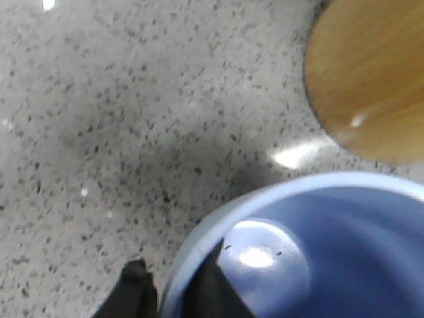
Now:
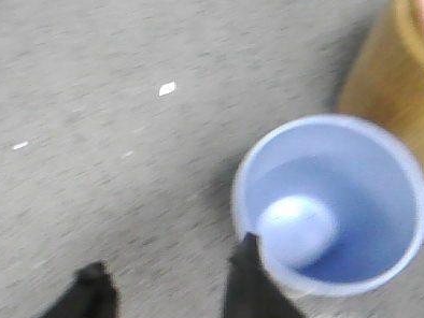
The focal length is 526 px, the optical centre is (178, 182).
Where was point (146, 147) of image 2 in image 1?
[9, 109]
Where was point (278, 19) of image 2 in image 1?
out of view
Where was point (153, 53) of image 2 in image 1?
out of view
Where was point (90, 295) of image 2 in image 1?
on the gripper
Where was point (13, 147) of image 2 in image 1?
out of view
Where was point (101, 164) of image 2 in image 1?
out of view
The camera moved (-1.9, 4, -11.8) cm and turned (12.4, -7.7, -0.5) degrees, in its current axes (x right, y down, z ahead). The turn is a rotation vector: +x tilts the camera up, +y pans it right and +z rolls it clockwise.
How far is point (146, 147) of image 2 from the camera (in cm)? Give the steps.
In image 1: (9, 109)
Lens distortion: small
With the camera's turn undone = (9, 109) rotated by (-12.4, 7.7, 0.5) degrees = (85, 223)
Disparity in y = 223 − 147 = 76 px
Pixels from centre = 223 − 182 = 41 px
Depth = (focal length × move down − pixels from centre × move ahead) ÷ disparity = (526 × 4 − 41 × (-11.8)) ÷ 76 = (2104 − (-483.8)) ÷ 76 = 2587.8 ÷ 76 = 34.1 cm
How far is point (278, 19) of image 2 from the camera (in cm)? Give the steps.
In image 1: out of view, so can't triangulate
Depth ≈ 35.6 cm
